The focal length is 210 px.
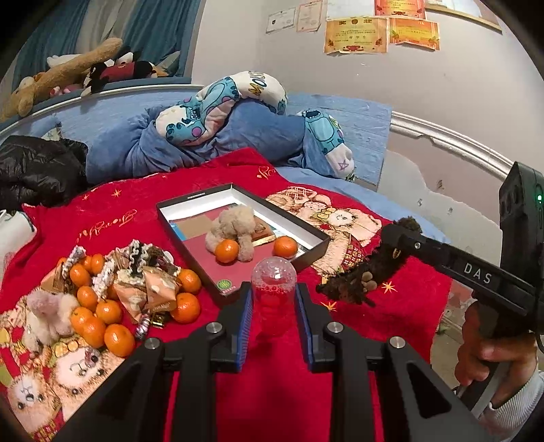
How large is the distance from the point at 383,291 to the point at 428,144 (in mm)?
721

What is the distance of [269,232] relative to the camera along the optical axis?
0.375 metres

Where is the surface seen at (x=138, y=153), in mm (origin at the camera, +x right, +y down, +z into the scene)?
(-491, -294, 606)

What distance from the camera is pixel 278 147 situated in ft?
2.552

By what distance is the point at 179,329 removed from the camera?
220 mm

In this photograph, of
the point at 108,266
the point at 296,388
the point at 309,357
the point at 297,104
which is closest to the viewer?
the point at 309,357

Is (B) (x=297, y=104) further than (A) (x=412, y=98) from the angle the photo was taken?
Yes

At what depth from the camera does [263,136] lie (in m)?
0.723

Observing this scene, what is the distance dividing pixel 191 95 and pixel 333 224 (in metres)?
1.248

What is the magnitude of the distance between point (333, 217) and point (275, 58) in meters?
1.255

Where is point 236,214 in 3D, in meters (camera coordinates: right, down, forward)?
(-0.059, -0.032, 0.334)

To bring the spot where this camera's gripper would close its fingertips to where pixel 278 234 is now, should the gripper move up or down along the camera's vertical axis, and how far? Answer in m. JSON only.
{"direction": "up", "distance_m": 0.034}

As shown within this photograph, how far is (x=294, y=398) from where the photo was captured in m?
0.162

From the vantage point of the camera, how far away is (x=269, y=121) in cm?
71.8

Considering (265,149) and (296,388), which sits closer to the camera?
(296,388)

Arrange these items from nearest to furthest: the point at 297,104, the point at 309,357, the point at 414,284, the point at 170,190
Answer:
1. the point at 309,357
2. the point at 414,284
3. the point at 170,190
4. the point at 297,104

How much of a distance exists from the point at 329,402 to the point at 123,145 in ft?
2.912

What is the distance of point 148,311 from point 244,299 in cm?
20.2

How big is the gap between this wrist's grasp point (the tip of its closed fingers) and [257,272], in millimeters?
26

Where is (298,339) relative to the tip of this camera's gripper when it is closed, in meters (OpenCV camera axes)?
(0.031, 0.093, 0.097)

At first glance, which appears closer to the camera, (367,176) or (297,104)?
(367,176)

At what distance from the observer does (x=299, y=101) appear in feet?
3.316

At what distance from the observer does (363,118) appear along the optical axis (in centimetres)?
79.8

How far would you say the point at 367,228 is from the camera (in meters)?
0.458

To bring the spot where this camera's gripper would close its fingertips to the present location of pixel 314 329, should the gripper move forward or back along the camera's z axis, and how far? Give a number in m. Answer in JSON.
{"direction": "back", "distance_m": 0.051}

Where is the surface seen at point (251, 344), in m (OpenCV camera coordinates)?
(-0.024, 0.127, 0.216)

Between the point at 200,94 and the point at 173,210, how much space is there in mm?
633
